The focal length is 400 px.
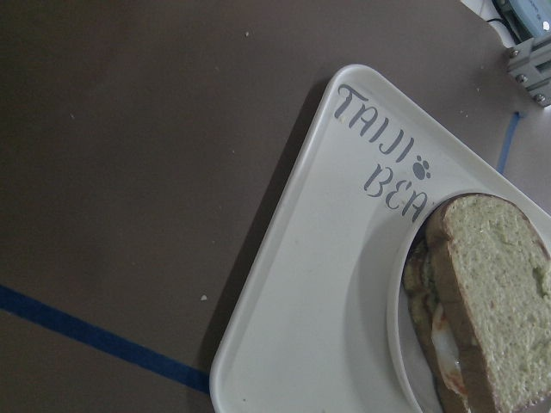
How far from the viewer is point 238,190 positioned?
25.4 centimetres

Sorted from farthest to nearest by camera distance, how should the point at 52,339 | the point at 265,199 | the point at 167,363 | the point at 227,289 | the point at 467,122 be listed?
the point at 467,122 → the point at 265,199 → the point at 227,289 → the point at 167,363 → the point at 52,339

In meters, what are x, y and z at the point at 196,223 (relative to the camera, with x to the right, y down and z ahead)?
(-0.047, 0.009, 0.238)

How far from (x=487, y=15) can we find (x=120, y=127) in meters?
0.390

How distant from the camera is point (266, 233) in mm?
257

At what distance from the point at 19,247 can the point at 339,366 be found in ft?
0.670

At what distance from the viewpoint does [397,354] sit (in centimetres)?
29.2

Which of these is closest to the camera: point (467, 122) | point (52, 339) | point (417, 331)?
point (52, 339)

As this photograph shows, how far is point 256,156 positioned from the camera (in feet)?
0.863

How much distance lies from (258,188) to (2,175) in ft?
0.457

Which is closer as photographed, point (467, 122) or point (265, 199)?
point (265, 199)

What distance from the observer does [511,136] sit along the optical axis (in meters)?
0.401

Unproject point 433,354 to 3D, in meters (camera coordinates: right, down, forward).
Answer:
(0.115, 0.107, 0.292)

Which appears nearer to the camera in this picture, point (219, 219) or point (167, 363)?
point (167, 363)

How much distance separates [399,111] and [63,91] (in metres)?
0.246

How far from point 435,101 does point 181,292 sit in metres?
0.272

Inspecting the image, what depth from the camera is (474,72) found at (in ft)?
1.269

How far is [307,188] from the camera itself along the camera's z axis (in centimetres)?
27.9

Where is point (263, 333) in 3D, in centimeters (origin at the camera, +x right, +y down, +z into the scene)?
(-0.8, 7.7, 24.8)

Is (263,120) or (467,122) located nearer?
(263,120)

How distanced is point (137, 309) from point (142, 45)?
15.3cm

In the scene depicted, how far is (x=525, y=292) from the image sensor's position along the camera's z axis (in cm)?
30.4

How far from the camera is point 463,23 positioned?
0.389 m
